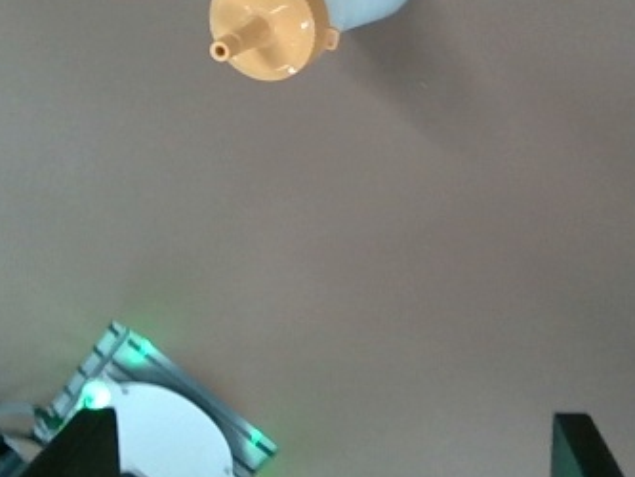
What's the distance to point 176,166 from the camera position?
Point 176,166 is at a depth of 599 millimeters.
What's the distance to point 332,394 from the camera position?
Point 332,394 is at a depth of 665 millimeters.
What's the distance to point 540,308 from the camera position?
Point 540,308 is at a depth of 546 millimeters.
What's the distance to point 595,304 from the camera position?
Point 595,304 is at a depth of 528 millimeters.
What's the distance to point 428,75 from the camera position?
Point 428,75 is at a depth of 484 millimeters.
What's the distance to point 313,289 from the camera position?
Point 313,289 is at a depth of 613 millimeters.
